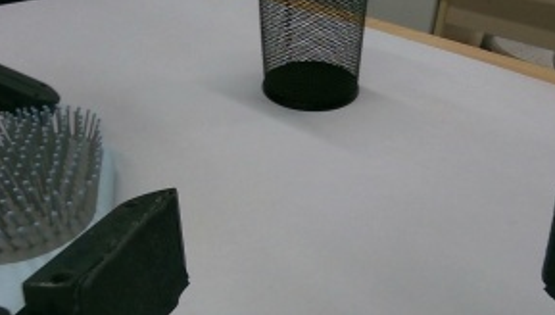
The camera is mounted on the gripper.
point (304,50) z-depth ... 30.7 centimeters.
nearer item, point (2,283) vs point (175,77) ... Point (2,283).
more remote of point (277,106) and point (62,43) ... Point (62,43).
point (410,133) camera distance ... 30.5 centimeters.
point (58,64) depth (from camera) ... 40.3 centimeters.
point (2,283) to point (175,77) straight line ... 23.3 centimeters.
